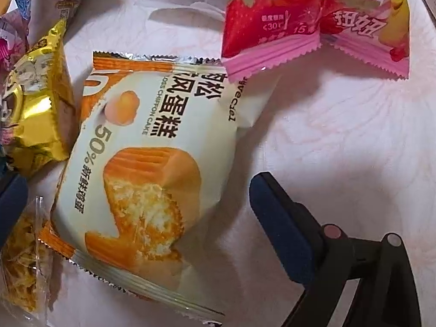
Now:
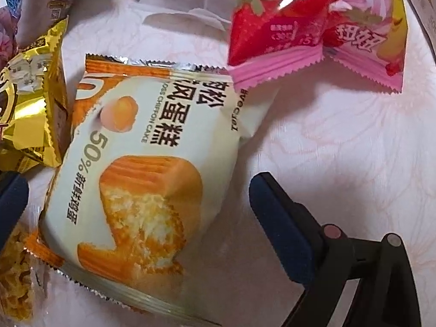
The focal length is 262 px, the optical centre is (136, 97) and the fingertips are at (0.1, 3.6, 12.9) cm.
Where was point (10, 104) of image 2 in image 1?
[18, 105]
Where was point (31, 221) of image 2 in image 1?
[41, 214]
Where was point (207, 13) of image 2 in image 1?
[207, 6]
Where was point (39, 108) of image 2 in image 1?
[45, 106]
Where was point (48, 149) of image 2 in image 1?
[56, 143]
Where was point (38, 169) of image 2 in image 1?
[53, 163]
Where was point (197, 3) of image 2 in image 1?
out of view
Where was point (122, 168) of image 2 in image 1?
[124, 160]
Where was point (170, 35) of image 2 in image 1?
[174, 29]
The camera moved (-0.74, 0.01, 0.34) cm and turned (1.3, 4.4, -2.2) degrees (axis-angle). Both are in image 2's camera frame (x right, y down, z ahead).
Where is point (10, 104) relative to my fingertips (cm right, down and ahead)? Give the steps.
Same point in image 1: (18, 105)
Lens distortion: too large to triangulate
Depth by eye ≈ 13.4 cm
Right of the camera ≈ -7.1 cm
Down from the camera ≈ 0.4 cm
From the fingertips = (right, down, depth) - fingertips = (-7.1, 0.4, 13.4) - (0.1, 3.6, 12.9) = (-7.2, -3.2, 0.5) cm
Between the fingers? no
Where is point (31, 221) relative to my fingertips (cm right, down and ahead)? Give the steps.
Same point in image 1: (41, 214)
Lens distortion: too large to triangulate
Depth by eye ≈ 13.2 cm
Right of the camera ≈ -6.2 cm
Down from the camera ≈ 7.2 cm
From the fingertips = (right, down, depth) - fingertips = (-6.2, 7.2, 13.2) - (0.1, 3.6, 12.9) = (-6.3, 3.6, 0.3) cm
Between the fingers? no
